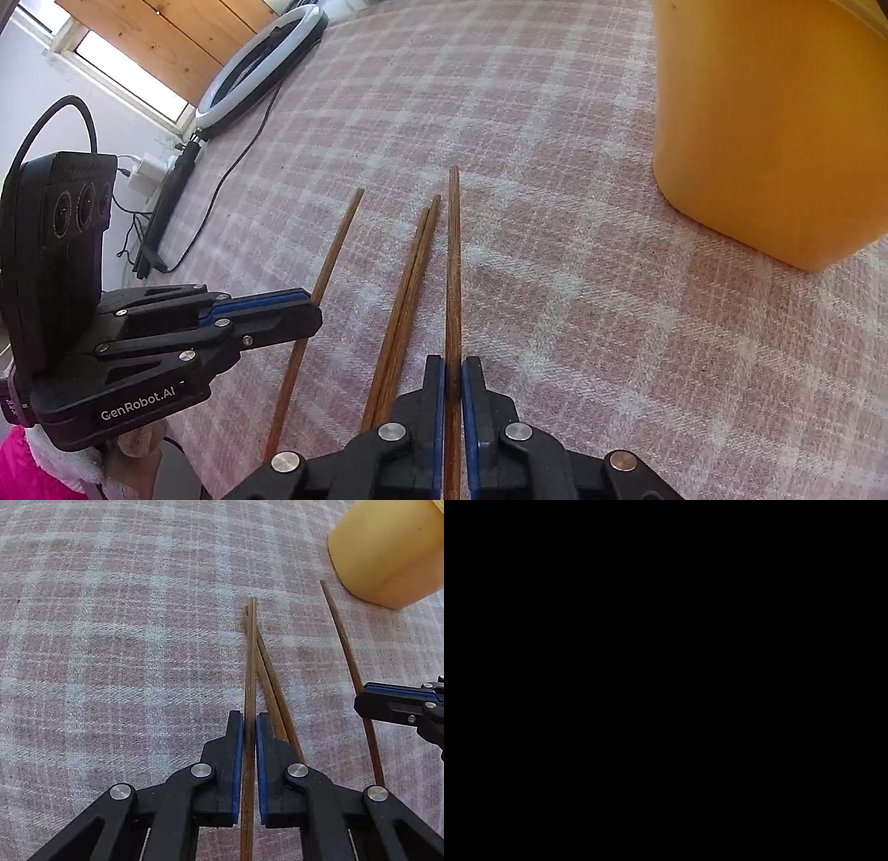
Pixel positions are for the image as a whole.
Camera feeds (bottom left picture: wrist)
Operator: If I'm looking through this camera, how far away is the pink checked cloth at (x=99, y=590)? I need it in meters.
Robot: 0.154 metres
Operator: In this photo, does the yellow tub at (x=402, y=535) lie less than 0.3 metres from the point the shot was taken from? Answer yes or no.
Robot: yes
Operator: Please tell me the depth of the surface at (x=394, y=718) as seen from the camera. I need it in meters.
Robot: 0.126 metres
